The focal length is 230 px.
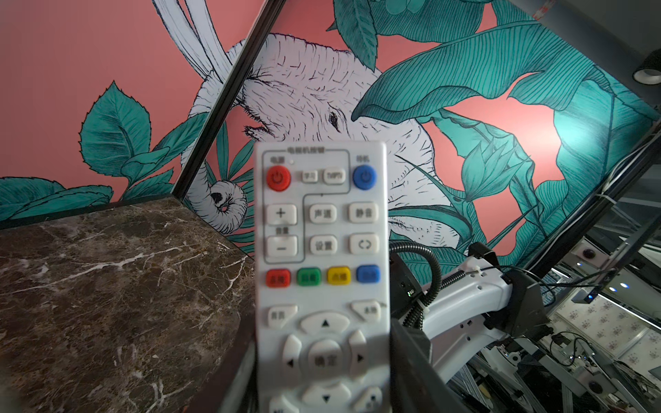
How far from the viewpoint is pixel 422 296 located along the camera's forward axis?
0.831 feet

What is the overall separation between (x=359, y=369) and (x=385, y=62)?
0.715 m

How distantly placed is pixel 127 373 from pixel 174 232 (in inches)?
13.34

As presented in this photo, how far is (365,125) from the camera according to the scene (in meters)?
0.679

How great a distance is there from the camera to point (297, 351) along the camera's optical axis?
3.12 inches

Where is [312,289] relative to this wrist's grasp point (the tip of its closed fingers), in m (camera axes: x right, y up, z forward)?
(-0.003, 0.021, -0.012)

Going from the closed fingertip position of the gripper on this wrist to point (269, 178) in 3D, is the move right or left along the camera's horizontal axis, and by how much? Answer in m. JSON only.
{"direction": "left", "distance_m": 0.018}

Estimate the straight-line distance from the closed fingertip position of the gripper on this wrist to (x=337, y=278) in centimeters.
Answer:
2.8

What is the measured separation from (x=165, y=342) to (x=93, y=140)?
0.407 metres

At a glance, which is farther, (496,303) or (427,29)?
(427,29)

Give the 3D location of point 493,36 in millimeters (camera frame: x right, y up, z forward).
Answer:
(429, 383, 584)

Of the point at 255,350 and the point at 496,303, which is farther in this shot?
the point at 496,303

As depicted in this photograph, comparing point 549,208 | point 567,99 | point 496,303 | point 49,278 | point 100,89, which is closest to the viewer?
point 496,303

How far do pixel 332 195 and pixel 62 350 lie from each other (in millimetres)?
465

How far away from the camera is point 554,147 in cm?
60.5

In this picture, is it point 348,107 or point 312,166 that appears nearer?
point 312,166

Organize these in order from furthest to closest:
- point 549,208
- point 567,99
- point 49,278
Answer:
point 549,208, point 567,99, point 49,278

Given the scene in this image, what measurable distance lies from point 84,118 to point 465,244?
0.953 metres

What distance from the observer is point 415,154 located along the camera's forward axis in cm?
66.8

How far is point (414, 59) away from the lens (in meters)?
0.627

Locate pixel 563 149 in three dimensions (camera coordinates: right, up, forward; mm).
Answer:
(625, 121, 602)

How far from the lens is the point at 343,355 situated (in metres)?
0.081

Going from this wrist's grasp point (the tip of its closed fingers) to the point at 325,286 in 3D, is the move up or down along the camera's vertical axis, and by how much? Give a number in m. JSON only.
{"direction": "up", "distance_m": 0.022}

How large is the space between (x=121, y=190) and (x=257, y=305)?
2.372 feet

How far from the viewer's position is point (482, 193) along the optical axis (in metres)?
0.656

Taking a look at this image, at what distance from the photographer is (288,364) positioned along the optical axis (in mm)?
79

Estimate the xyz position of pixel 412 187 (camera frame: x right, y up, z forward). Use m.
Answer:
(0.264, 0.033, 0.684)
